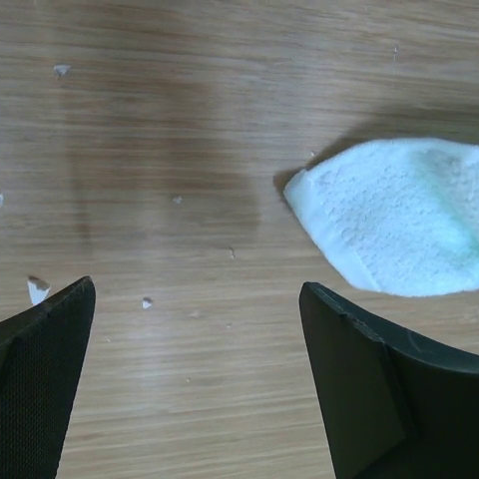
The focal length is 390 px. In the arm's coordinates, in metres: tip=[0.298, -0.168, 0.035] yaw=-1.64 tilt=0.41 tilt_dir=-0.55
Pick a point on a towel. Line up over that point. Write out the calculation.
Towel: at (413, 217)
Going straight down, the gripper lands at: (189, 255)
Error right in the image: about 0.097 m
Error up in the image: about 0.016 m
Image right, in the arm's axes = (cos(yaw), sin(yaw)) = (cos(-1.64), sin(-1.64)) = (-0.069, -0.998)
Image up, in the arm's axes = (-sin(yaw), cos(yaw)) = (0.998, -0.069)
Move = error right * image right + error up * image up = 0.097 * (-0.069, -0.998) + 0.016 * (0.998, -0.069) = (0.009, -0.098) m
Target = tip + move = (0.298, -0.168) + (0.009, -0.098) = (0.307, -0.266) m
Distance to move = sqrt(0.009^2 + (-0.098)^2) = 0.098 m
Lined up already (within 0.02 m)? 0.098 >= 0.02, so no
